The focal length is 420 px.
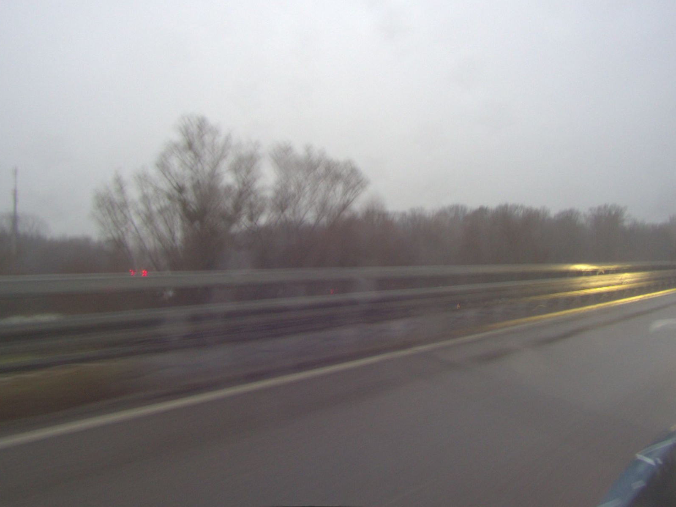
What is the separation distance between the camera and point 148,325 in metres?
36.9

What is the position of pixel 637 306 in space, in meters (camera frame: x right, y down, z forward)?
(8.68, 1.49, 12.75)

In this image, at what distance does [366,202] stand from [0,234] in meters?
25.8

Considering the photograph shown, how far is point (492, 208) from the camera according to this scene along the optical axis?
31.6 meters

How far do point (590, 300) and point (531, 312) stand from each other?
4521 millimetres

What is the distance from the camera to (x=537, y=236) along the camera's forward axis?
2927cm

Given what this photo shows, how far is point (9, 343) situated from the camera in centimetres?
4319

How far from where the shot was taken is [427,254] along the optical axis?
118 ft

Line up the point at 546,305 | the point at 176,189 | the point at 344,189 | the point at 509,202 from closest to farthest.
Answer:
the point at 546,305
the point at 509,202
the point at 344,189
the point at 176,189

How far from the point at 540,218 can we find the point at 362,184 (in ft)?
51.4

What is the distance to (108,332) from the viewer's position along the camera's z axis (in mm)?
37218

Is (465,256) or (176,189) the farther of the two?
(176,189)

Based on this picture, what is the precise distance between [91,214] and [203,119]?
197 feet

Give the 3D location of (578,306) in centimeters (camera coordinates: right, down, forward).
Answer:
(663, 141, 1204)

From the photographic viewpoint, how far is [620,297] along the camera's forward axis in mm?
14735

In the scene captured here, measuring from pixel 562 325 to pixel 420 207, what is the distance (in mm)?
28905

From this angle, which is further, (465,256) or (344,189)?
(344,189)

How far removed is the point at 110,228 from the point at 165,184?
16592 mm

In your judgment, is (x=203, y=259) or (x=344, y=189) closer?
(x=344, y=189)

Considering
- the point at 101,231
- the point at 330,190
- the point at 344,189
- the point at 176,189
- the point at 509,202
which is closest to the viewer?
the point at 509,202

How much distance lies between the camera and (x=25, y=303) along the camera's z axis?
13.2 ft

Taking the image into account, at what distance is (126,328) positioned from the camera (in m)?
38.8

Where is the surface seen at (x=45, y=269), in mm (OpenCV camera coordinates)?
(-3059, 162, 4214)
